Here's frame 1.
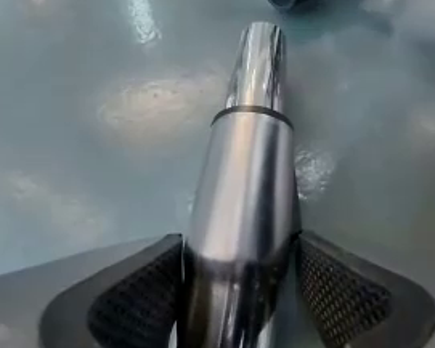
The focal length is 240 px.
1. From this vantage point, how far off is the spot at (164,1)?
The camera is separated from the spot at (164,1) by 20.8 centimetres.
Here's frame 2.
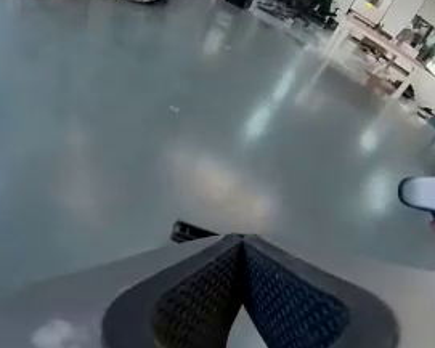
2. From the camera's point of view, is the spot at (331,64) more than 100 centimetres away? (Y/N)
Y.
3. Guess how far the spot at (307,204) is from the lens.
The distance between the lens and the spot at (307,204) is 80.3 centimetres.
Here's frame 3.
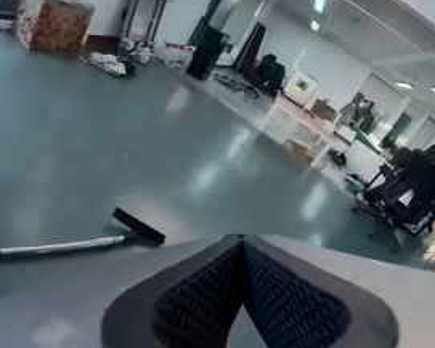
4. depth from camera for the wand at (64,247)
In camera coordinates, the wand at (64,247) has a depth of 85.9 centimetres.
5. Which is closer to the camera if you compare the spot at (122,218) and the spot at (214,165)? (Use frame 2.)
Of the spot at (122,218) and the spot at (214,165), the camera is closer to the spot at (122,218).
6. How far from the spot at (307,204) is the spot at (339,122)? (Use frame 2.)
The real-world distance between the spot at (339,122) and the spot at (307,204) is approximately 73.2 centimetres.
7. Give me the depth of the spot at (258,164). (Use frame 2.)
The spot at (258,164) is at a depth of 84.4 centimetres.
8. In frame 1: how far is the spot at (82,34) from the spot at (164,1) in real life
The real-world distance between the spot at (164,1) and the spot at (82,34) is approximately 9.1 centimetres.
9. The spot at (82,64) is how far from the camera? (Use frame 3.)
The spot at (82,64) is at a depth of 198.6 centimetres.
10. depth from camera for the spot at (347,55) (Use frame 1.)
The z-distance from the camera to the spot at (347,55) is 17.4 centimetres.
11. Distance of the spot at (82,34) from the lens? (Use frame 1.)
The camera is separated from the spot at (82,34) by 19.7 centimetres.
